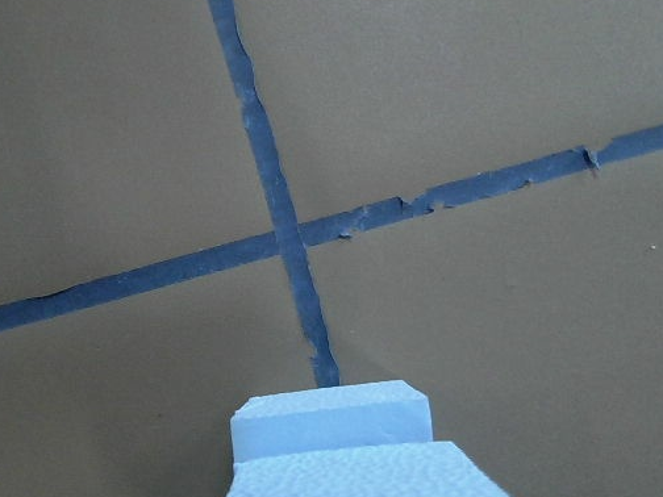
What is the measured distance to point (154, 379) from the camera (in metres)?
0.233

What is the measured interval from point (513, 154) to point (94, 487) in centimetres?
20.8

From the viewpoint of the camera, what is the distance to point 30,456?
0.229 m

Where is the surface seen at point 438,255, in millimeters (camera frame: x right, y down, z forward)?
(42, 3, 241)

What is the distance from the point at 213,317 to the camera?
23.6cm

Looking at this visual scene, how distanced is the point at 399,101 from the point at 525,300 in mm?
93

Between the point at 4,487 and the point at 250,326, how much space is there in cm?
11.1

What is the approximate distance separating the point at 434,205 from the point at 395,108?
0.139 ft

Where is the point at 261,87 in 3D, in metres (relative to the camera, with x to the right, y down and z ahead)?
(-0.028, -0.065, 0.246)

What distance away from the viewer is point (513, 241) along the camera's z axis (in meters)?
0.242

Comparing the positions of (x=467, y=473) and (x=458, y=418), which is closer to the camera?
(x=467, y=473)

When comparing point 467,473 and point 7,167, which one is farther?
point 7,167

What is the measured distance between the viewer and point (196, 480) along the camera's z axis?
229 mm

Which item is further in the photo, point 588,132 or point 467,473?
point 588,132

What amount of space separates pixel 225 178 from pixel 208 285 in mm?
43

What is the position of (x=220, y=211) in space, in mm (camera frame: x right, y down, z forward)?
(-44, -15, 240)

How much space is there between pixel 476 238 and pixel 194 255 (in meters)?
0.111

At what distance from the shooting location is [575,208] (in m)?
0.244

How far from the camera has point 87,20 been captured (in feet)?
0.807

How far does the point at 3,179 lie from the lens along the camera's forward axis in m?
0.239

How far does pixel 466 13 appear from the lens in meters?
0.252
